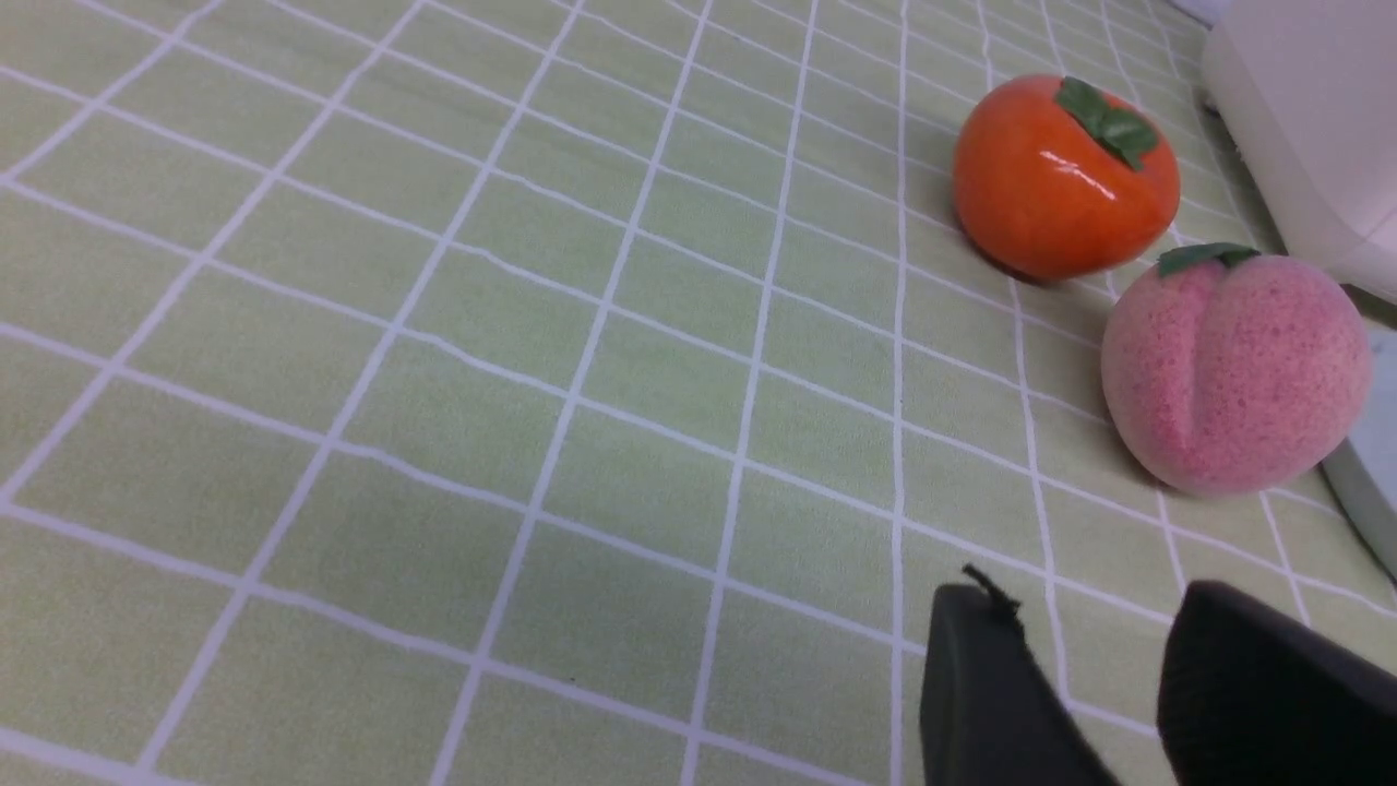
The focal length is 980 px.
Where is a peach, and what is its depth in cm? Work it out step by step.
Position in the image: (1234, 345)
Edge pixels: (1220, 243), (1251, 491)
Apparent size = sqrt((1251 - 1220)^2 + (491 - 243)^2) = 250 px
True size: about 7.6 cm
Depth = focal length * true size / apparent size = 980 * 7.6 / 250 = 29.8 cm
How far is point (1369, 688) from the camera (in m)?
0.092
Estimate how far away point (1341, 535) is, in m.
0.361
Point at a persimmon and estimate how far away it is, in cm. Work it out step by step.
Position in the image: (1064, 167)
Edge pixels: (960, 131), (1162, 233)
Apparent size = sqrt((1162 - 960)^2 + (233 - 131)^2) = 226 px
True size: about 7.9 cm
Depth = focal length * true size / apparent size = 980 * 7.9 / 226 = 34.3 cm
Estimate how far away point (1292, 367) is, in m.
0.281
